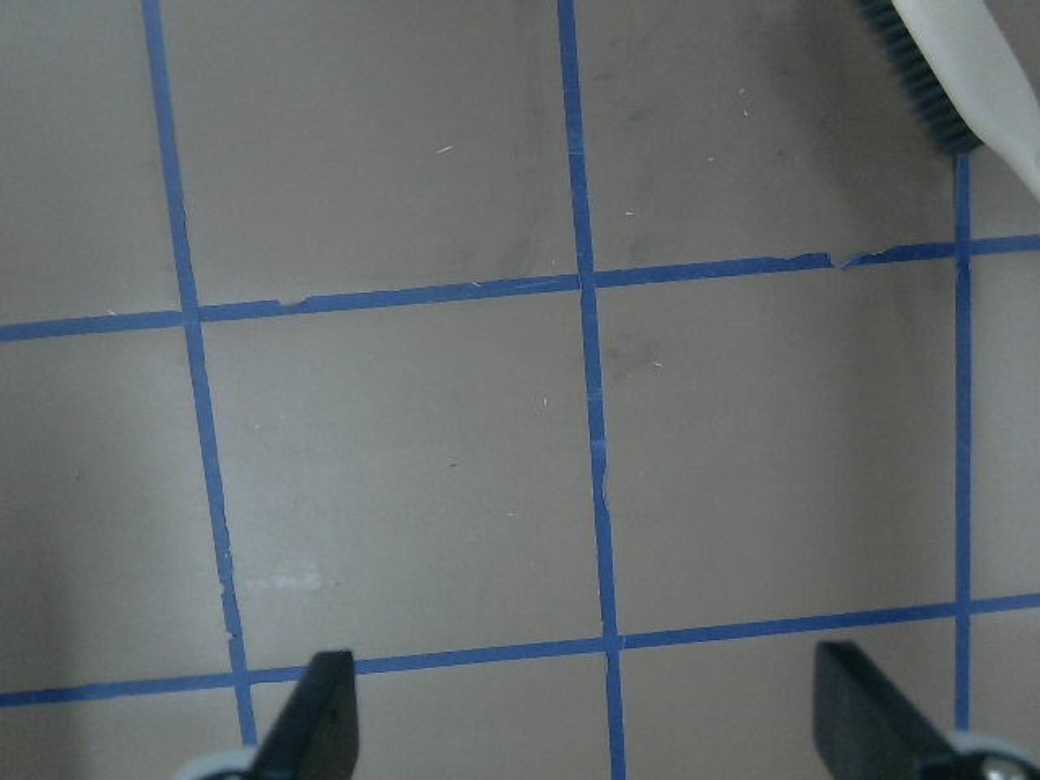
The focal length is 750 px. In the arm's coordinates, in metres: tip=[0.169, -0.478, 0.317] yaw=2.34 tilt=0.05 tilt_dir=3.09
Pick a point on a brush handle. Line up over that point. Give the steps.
Brush handle: pixel (969, 56)
Spot straight below the gripper: (527, 449)
Offset right in the image: about 0.240 m
Offset up in the image: about 0.217 m
Image right, in the arm's axes = (cos(yaw), sin(yaw)) = (cos(2.34), sin(2.34)) = (-0.696, 0.718)
Image up, in the arm's axes = (-sin(yaw), cos(yaw)) = (-0.718, -0.696)
Move = offset right * image right + offset up * image up = 0.240 * (-0.696, 0.718) + 0.217 * (-0.718, -0.696) = (-0.323, 0.021) m
Goal = tip + move = (0.169, -0.478) + (-0.323, 0.021) = (-0.154, -0.457) m
Distance to move = sqrt((-0.323)^2 + 0.021^2) = 0.324 m
Lined up before moving (within 0.02 m)? 0.324 >= 0.02, so no
